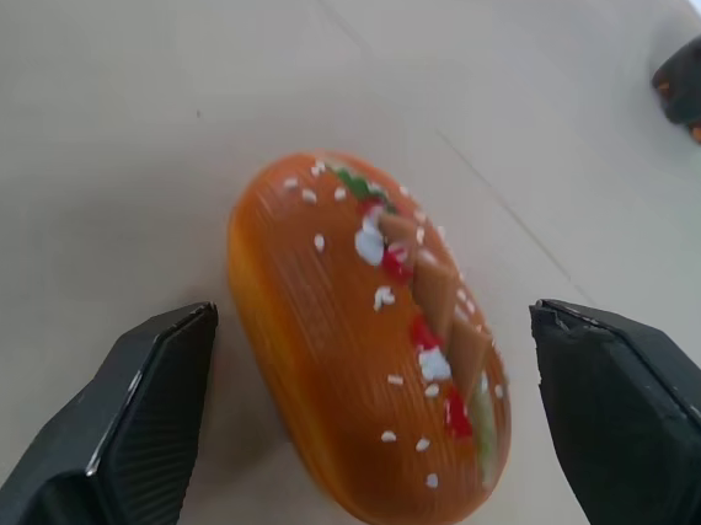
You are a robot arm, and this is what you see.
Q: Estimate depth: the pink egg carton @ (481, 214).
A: No pink egg carton in view, so I can't say.
Q: Can you tell how far the snack @ (367, 347) is from the camera?
A: Its depth is about 8.2 cm.
